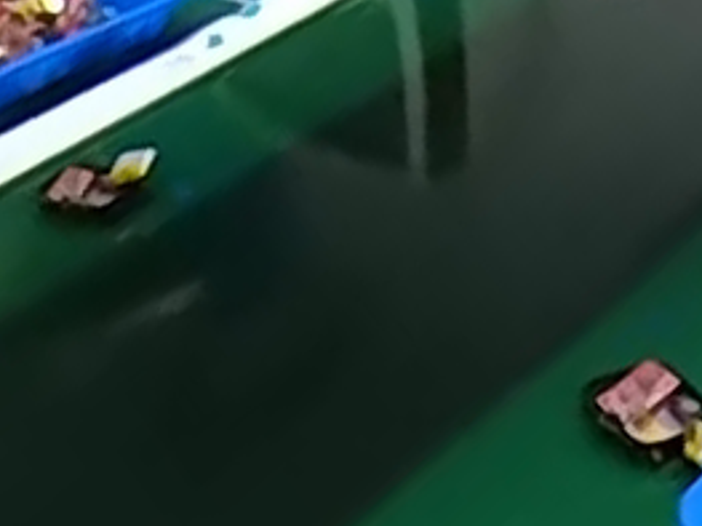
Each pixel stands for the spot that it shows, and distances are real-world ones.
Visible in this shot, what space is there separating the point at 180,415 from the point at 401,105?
64.8 cm

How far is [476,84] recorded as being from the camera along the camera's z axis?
100.75 inches

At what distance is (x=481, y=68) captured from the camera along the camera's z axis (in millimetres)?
2519

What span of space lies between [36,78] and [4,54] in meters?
0.022

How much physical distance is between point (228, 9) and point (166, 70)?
7.4cm

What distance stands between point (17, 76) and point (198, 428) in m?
1.902

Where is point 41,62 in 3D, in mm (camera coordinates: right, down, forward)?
(-168, -109, 845)

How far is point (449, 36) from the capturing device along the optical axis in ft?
8.227

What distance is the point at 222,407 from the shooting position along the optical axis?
104.94 inches

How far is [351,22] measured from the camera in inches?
99.96

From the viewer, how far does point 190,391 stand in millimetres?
2639

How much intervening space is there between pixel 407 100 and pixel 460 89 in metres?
0.101

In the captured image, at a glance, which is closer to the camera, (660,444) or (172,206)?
(660,444)

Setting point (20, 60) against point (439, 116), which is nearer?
point (20, 60)

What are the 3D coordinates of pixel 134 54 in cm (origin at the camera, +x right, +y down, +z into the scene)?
(-12.2, -11.7, 87.8)

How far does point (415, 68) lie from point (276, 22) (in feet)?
5.387

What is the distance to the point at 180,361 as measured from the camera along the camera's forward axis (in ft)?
8.669

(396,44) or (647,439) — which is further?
(396,44)

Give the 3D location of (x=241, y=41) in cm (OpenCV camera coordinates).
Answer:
(-6.3, -12.7, 89.7)

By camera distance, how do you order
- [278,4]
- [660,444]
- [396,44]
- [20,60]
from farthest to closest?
[396,44] > [278,4] > [20,60] > [660,444]

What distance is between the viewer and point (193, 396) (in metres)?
2.645

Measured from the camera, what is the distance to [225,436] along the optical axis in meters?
2.669

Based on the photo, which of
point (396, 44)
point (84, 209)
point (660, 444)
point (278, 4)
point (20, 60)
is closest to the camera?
point (660, 444)
